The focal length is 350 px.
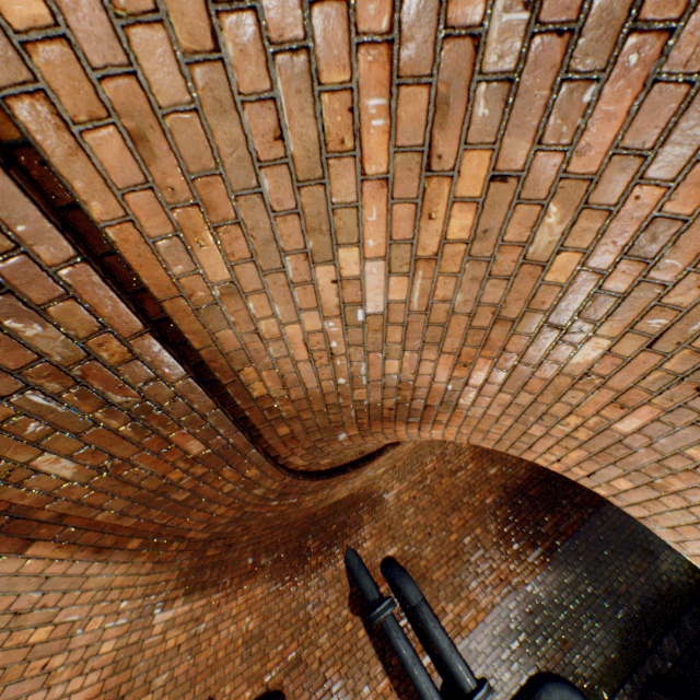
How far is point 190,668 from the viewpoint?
343 centimetres

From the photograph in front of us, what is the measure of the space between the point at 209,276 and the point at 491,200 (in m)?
0.95

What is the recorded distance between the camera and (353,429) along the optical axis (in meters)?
2.71

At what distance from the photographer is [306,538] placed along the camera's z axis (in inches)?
187

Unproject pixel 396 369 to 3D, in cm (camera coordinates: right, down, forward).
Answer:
(26, 11, 195)

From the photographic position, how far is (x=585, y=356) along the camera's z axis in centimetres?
152

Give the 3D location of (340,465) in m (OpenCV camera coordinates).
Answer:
(-0.11, 1.31, 3.96)

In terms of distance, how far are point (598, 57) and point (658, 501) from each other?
7.52 feet

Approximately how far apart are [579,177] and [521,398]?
50.9 inches

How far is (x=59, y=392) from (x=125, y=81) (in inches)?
36.7

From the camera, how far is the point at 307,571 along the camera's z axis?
4.88 meters

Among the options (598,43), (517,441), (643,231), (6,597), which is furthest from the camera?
(517,441)

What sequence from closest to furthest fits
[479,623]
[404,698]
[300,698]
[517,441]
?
[517,441]
[300,698]
[404,698]
[479,623]

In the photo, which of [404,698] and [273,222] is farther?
[404,698]

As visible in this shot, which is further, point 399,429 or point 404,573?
point 404,573

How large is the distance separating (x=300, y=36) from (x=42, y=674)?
339 centimetres

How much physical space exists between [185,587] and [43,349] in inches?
123

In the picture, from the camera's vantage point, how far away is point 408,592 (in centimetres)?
516

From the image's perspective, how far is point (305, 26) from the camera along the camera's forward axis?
28.9 inches

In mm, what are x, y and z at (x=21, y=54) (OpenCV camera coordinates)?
(-632, -569, 673)

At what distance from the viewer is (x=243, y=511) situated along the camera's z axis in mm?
2887

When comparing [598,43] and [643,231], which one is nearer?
[598,43]

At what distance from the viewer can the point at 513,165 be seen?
0.96m
